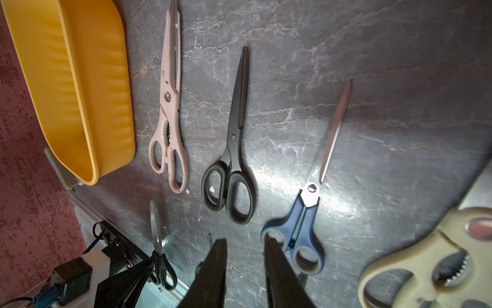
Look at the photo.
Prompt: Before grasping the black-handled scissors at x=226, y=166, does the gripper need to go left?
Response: yes

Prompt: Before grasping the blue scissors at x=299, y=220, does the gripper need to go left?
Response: no

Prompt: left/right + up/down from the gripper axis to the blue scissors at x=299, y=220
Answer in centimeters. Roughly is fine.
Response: 5 to the right / 4 down

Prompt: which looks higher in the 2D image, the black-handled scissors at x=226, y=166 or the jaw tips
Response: the black-handled scissors at x=226, y=166

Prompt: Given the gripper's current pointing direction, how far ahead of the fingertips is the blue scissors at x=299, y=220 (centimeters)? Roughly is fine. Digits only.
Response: 6

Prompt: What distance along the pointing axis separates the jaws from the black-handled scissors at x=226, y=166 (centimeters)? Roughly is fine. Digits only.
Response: 10

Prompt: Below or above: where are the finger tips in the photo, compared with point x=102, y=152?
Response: below

